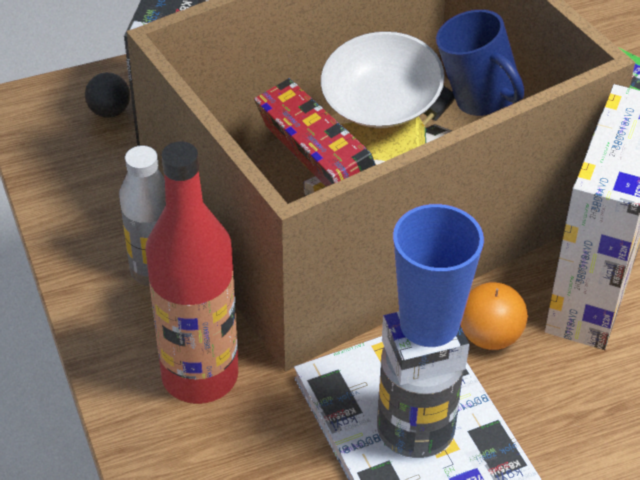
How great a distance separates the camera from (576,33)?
1438 millimetres

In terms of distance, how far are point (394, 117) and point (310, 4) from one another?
164 millimetres

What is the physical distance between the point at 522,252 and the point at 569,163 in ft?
0.387

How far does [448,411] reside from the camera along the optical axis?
1.282 meters

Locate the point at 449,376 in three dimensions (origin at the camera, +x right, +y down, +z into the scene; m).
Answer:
(0.113, 0.119, 1.254)

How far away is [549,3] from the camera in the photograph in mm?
1458

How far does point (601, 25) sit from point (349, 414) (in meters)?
0.679

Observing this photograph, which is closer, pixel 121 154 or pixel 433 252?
pixel 433 252

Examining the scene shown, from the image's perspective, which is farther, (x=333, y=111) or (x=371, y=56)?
(x=333, y=111)

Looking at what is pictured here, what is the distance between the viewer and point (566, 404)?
1.392 meters

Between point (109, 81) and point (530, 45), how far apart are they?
473 mm

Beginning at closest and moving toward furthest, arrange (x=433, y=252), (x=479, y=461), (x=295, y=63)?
(x=433, y=252) < (x=479, y=461) < (x=295, y=63)

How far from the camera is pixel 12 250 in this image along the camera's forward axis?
95.65 inches

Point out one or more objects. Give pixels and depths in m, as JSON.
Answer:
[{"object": "mug", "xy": [482, 68], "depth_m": 1.412}]

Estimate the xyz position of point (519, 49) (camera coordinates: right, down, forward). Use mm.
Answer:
(214, -204, 1541)

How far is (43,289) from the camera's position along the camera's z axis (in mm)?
1485

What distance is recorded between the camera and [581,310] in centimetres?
140.6

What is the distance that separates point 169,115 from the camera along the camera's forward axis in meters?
1.410
